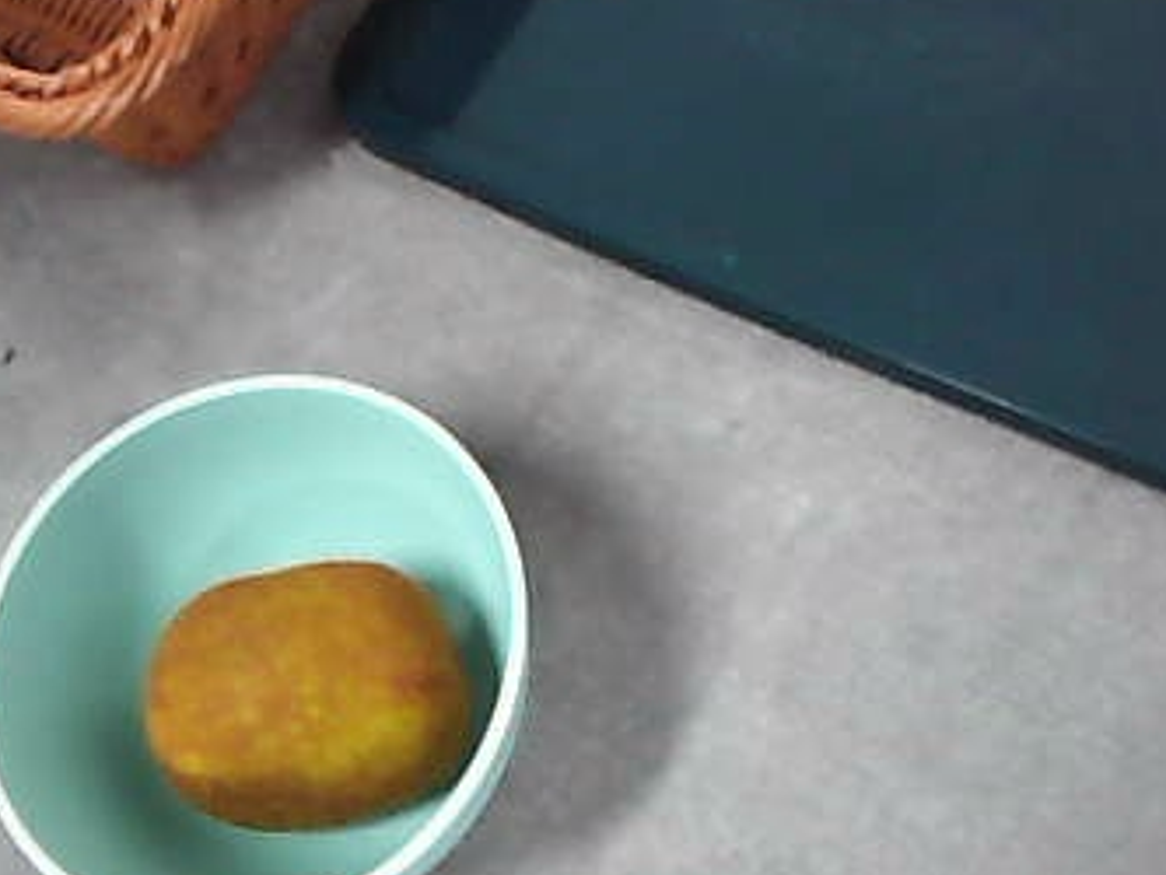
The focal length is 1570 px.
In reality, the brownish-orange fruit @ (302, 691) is 0.067 m wide.
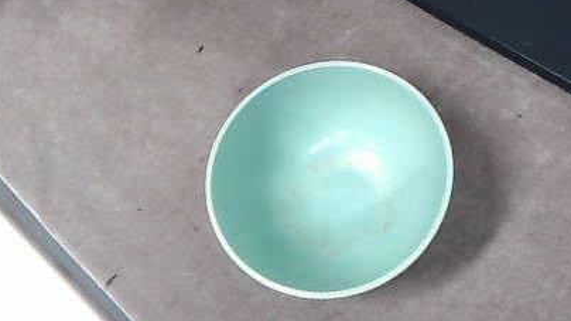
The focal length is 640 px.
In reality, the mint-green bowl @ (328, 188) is 0.123 m wide.
